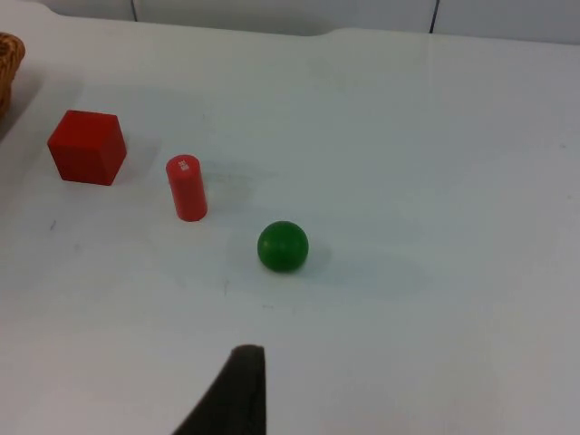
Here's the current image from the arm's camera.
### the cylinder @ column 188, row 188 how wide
2.8 cm

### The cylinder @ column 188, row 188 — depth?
47.7 cm

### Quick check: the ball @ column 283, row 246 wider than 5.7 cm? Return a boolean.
False

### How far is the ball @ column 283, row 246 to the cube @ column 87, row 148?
20.5 cm

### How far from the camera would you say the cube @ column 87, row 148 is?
50.4 cm

